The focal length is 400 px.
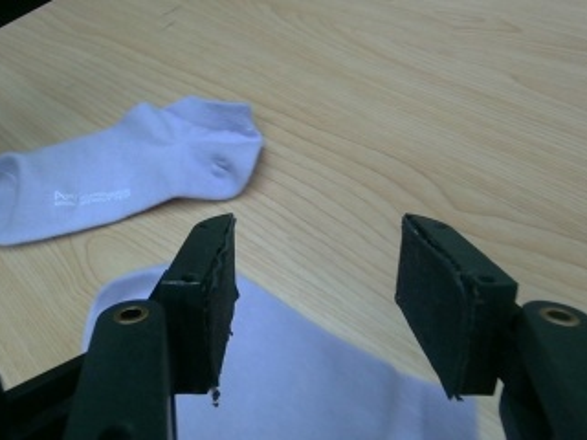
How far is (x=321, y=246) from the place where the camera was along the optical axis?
188 mm

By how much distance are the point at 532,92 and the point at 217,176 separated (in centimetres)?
18.8

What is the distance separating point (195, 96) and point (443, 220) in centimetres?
18.3

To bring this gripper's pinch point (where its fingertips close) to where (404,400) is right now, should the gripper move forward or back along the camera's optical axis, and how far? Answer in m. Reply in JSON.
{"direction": "forward", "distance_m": 0.028}

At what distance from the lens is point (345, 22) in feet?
0.998

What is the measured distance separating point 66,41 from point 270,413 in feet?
1.188

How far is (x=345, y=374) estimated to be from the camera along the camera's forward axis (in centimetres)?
15.0

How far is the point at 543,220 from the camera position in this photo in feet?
0.597

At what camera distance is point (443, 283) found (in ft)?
0.260

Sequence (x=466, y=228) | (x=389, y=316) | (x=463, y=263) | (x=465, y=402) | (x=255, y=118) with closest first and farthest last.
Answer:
(x=463, y=263) < (x=465, y=402) < (x=389, y=316) < (x=466, y=228) < (x=255, y=118)

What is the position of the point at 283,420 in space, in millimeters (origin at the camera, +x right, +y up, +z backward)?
(-4, -73, -145)

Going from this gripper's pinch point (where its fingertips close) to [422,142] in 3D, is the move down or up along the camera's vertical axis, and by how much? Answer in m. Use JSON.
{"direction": "up", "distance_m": 0.049}

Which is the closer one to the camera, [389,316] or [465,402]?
[465,402]

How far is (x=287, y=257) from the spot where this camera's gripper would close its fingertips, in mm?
76

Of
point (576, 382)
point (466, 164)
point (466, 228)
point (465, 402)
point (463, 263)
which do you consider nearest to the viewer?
point (576, 382)

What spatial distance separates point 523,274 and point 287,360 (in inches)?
4.11

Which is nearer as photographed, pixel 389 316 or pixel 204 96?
pixel 389 316

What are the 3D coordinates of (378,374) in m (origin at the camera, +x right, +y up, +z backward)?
(0.032, -0.057, -0.148)

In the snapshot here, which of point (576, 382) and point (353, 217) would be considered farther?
point (353, 217)

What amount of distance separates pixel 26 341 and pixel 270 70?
0.713ft

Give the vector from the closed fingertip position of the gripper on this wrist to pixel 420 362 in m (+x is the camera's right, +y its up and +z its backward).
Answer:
(0.042, -0.048, -0.040)

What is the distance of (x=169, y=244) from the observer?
0.200m

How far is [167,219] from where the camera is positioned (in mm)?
210

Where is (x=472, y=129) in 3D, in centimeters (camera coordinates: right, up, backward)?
(9.9, 5.0, -22.2)

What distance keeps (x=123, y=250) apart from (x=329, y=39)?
0.683 ft

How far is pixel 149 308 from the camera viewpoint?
0.225 ft

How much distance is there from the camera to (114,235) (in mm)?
208
